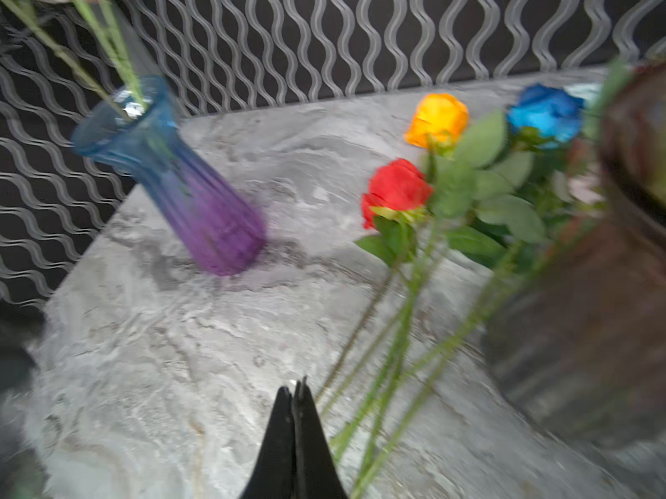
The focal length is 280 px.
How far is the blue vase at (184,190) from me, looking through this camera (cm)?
27.0 centimetres or so.
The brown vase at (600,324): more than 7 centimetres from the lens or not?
Yes
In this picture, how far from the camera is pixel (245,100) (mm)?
I'd say 639 millimetres.
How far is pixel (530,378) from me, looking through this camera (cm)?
It's about 19.7 centimetres away.
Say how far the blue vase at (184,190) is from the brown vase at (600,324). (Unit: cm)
31.1 centimetres
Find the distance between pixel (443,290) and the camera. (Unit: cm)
Approximately 30.8 centimetres.
